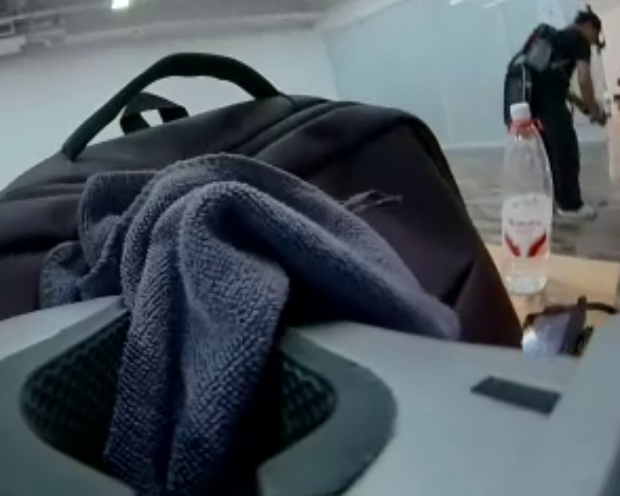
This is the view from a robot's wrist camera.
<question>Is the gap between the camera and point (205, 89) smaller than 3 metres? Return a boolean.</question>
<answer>false</answer>
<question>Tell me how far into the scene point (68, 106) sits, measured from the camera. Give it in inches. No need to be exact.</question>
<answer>122 inches</answer>
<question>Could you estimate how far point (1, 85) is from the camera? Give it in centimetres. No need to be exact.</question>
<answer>243 centimetres</answer>
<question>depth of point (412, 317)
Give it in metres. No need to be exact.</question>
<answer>0.11 metres</answer>
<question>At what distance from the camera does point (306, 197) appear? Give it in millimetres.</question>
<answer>107 millimetres</answer>
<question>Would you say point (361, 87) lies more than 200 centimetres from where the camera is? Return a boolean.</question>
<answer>true</answer>
